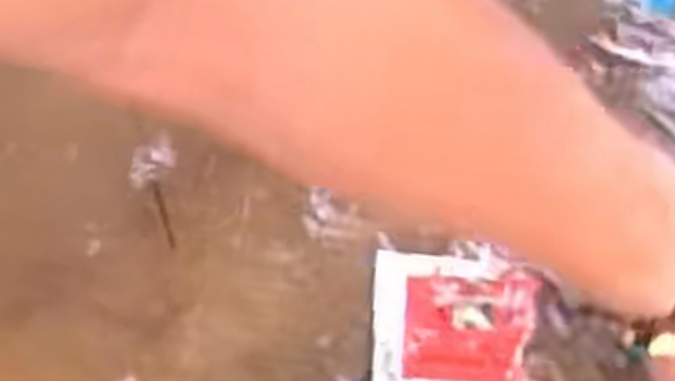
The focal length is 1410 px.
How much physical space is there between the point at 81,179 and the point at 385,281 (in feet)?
0.450

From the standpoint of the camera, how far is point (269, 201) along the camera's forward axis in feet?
1.960

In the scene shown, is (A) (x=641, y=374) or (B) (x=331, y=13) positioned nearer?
(B) (x=331, y=13)

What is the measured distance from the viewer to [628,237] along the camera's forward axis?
40.6 centimetres

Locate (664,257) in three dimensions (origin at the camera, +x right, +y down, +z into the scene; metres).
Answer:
(0.097, 0.020, 0.421)

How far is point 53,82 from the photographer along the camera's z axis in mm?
611

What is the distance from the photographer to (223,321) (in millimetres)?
591

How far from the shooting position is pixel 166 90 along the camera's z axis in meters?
0.316

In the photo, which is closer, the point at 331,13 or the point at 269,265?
the point at 331,13

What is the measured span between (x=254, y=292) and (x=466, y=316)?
0.089 metres

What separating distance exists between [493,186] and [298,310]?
9.31 inches

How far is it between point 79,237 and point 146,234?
29 mm

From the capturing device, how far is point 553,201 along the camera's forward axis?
1.240 ft

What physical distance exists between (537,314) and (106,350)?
0.590ft

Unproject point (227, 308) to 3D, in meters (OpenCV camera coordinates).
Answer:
(-0.046, 0.050, 0.593)

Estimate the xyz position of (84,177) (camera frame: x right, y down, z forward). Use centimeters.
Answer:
(-10.8, -0.5, 60.2)

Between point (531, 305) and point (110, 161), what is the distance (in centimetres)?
18.8

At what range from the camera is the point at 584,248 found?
411 millimetres

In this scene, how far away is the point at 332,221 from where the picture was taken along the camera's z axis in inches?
23.43

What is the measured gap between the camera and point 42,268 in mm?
597
